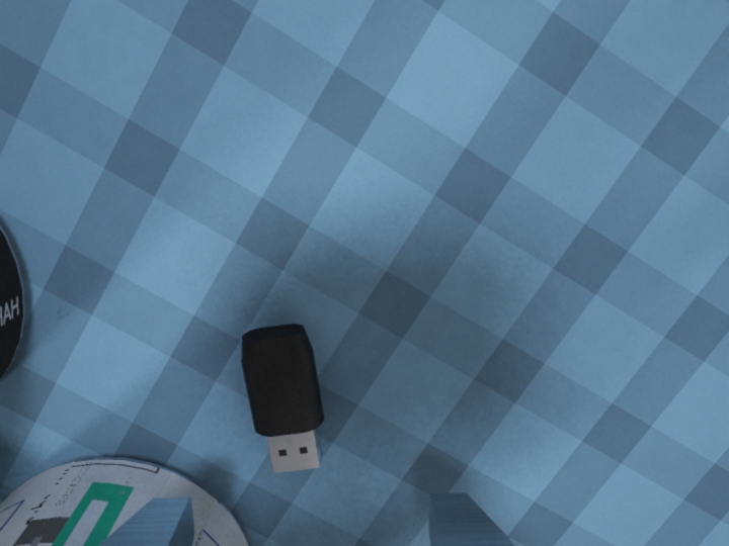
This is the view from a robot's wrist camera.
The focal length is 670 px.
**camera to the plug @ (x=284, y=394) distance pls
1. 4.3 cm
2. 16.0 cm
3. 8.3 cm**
2

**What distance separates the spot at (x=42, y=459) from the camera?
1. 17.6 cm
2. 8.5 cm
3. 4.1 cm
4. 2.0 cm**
1

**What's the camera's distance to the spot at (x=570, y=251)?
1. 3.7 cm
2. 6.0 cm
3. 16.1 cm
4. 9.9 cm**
3

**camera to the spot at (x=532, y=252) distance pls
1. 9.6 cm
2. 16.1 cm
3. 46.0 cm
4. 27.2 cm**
2

